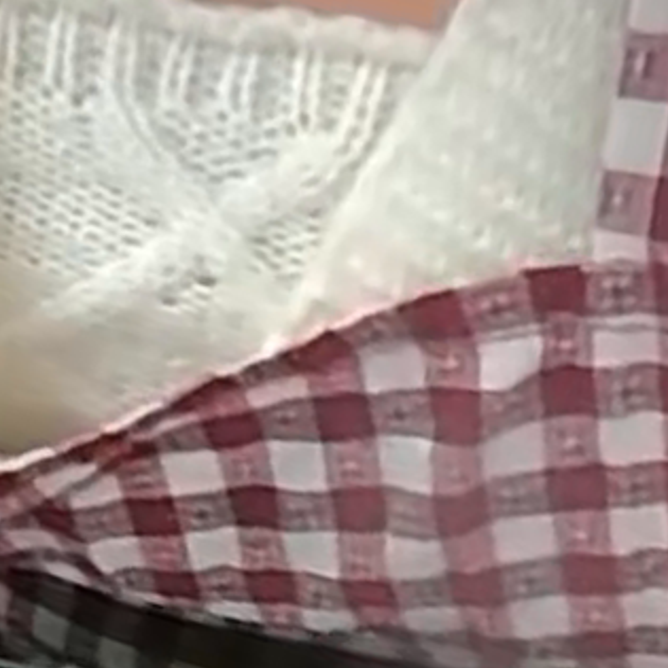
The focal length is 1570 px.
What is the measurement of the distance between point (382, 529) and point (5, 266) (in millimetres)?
68

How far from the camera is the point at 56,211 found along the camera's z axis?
0.227m

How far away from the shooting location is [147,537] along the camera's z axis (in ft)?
0.814

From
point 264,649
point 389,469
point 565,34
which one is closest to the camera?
point 565,34

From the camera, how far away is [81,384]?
24.7 cm

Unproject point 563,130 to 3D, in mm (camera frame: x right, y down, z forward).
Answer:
(28, -25, 201)

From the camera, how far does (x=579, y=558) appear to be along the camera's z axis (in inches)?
9.24

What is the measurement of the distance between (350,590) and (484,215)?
0.069 meters

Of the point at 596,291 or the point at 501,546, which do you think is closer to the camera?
the point at 596,291

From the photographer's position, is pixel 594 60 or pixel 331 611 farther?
pixel 331 611

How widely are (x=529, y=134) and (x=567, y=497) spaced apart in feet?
0.179

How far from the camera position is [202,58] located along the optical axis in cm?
21.9

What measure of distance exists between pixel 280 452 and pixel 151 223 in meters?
0.039

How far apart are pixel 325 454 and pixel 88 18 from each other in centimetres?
7.1

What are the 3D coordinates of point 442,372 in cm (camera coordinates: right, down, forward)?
(1.4, 0.5, 21.6)

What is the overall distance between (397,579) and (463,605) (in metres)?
0.011

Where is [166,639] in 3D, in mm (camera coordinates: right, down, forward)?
(-34, 62, 320)

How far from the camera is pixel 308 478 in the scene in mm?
234

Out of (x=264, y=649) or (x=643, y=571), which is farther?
(x=264, y=649)

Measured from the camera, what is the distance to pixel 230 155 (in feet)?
0.721

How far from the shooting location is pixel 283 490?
23.6cm

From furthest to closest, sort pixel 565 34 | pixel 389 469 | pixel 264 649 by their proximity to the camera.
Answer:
pixel 264 649 → pixel 389 469 → pixel 565 34

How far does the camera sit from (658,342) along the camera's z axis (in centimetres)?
20.6
